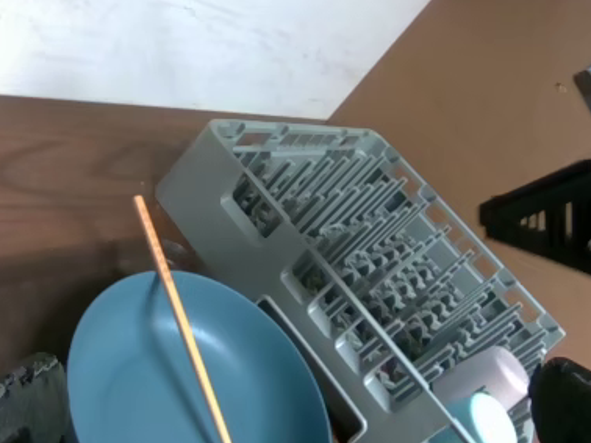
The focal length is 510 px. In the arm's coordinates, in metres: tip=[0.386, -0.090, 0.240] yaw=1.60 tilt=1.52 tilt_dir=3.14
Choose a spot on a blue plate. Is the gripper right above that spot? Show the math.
Blue plate: pixel (144, 440)
Where the gripper would land: below the picture
Offset right in the picture ≈ 0.054 m
Offset up in the picture ≈ 0.145 m
Picture right, in the arm's axes = (cos(yaw), sin(yaw)) = (cos(1.60), sin(1.60)) = (-0.029, 1.000)
Picture up, in the arm's axes = (-sin(yaw), cos(yaw)) = (-1.000, -0.029)
Move = offset right × picture right + offset up × picture up = 0.054 × (-0.029, 1.000) + 0.145 × (-1.000, -0.029) = (-0.147, 0.050) m
Goal = tip + move = (0.386, -0.090) + (-0.147, 0.050) = (0.239, -0.040) m
Distance to move = √((-0.147)² + 0.050²) = 0.155 m
Lined up (within 0.02 m)? 0.155 ≥ 0.02, so no
